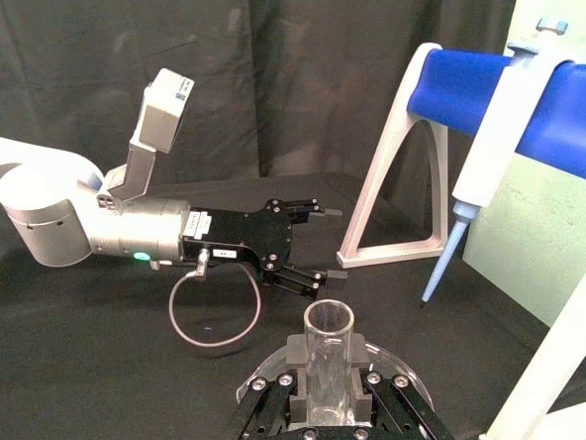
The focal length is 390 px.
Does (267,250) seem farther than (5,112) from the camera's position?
No

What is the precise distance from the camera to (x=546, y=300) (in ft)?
2.512

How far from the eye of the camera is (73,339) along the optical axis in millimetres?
386

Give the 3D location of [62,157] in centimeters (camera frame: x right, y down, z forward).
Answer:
(-21.6, -5.9, 36.4)

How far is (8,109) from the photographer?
64.5 centimetres

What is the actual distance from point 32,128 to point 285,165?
46.1cm

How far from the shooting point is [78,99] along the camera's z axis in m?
0.659

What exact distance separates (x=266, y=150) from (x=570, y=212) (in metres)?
0.575

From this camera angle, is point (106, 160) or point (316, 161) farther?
point (316, 161)

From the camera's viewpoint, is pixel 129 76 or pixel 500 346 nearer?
pixel 500 346

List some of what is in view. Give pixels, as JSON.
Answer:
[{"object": "beaker", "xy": [329, 370]}, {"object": "test tube", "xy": [328, 329]}]

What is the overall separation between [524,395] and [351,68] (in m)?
0.646

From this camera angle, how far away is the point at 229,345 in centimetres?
38.7

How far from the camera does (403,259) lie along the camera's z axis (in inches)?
21.39

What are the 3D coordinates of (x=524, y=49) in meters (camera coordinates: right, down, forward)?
(0.158, -0.117, 0.264)

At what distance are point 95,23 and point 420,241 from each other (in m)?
0.606

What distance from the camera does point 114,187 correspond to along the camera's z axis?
1.009 ft

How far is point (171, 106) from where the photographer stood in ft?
0.815
